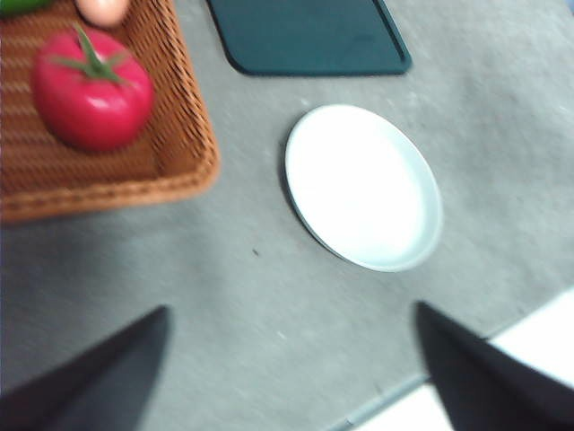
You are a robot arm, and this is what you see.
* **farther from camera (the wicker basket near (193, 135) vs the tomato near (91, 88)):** wicker basket
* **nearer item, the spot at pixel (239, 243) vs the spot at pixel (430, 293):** spot at pixel (239, 243)
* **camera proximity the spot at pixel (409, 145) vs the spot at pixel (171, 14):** spot at pixel (171, 14)
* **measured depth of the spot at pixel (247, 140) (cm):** 40.3
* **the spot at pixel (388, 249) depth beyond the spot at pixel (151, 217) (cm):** 8.8
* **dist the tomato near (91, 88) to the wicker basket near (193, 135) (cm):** 7.4
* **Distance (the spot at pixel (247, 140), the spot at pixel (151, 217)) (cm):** 12.6
